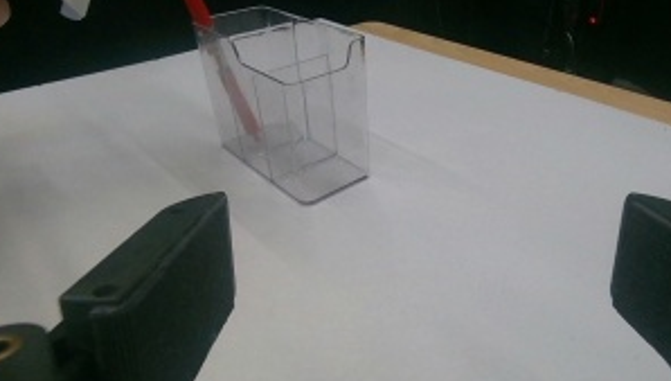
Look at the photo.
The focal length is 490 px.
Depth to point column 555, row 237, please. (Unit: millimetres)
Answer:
288 mm.
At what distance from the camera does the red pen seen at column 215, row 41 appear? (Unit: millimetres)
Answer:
337 mm.
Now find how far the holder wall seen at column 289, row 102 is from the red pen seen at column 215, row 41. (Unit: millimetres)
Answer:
87 mm.
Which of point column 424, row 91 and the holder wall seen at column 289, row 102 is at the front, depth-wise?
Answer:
The holder wall seen at column 289, row 102.
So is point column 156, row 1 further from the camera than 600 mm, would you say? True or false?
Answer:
True.
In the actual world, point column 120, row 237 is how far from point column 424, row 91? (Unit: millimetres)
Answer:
312 mm.
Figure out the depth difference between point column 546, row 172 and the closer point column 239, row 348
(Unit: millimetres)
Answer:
113 mm.
